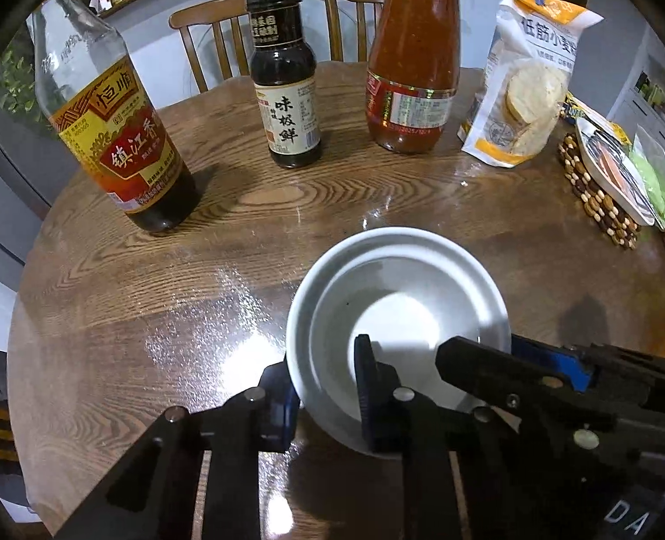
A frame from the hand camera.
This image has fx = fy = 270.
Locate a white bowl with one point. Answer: column 394, row 308
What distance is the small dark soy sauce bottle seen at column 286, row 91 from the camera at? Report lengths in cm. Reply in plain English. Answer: That's 14.1 cm.
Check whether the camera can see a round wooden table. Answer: Yes
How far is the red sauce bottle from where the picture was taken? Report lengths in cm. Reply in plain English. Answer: 14.0 cm.
